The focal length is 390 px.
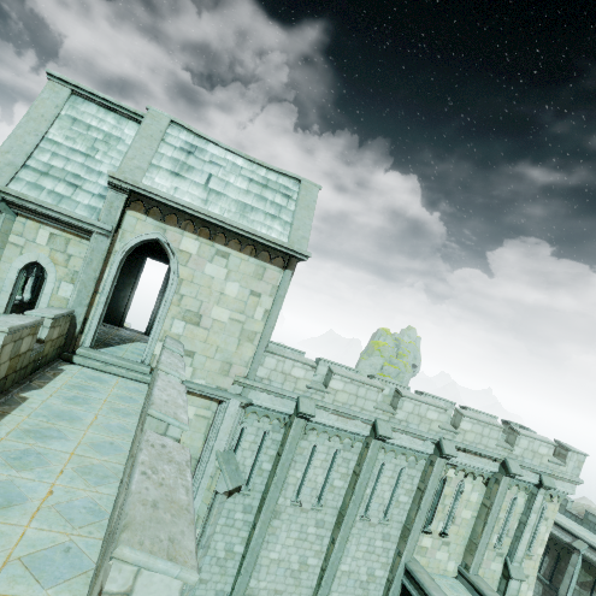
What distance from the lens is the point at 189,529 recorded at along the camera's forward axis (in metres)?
3.17

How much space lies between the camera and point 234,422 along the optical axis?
1355 centimetres

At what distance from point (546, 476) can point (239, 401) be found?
15.2 m

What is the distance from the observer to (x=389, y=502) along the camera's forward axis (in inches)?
640

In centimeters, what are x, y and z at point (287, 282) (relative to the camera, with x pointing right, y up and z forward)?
(-42, 55, 1410)

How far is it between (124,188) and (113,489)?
910 cm

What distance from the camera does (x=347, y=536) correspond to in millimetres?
14964

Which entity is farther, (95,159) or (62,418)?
(95,159)

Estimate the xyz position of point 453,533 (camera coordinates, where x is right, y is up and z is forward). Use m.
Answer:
(6.96, -10.65, 17.18)

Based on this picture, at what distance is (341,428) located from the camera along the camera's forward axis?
15.0 meters

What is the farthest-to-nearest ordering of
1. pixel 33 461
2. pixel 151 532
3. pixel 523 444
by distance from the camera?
1. pixel 523 444
2. pixel 33 461
3. pixel 151 532

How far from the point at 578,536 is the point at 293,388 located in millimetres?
29775

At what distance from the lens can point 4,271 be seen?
11469 mm

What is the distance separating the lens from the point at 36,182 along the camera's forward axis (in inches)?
457

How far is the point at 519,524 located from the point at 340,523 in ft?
31.0

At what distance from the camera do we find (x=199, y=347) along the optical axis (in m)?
13.3

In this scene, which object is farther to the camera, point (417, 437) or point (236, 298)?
point (417, 437)

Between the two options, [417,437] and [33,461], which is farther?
[417,437]

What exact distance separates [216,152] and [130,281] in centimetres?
843

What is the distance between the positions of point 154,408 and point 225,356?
816 cm

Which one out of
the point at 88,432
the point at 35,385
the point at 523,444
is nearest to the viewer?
the point at 88,432

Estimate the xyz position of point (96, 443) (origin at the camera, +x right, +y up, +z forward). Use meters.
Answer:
(-3.91, -2.84, 7.17)

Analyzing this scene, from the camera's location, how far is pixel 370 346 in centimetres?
6079
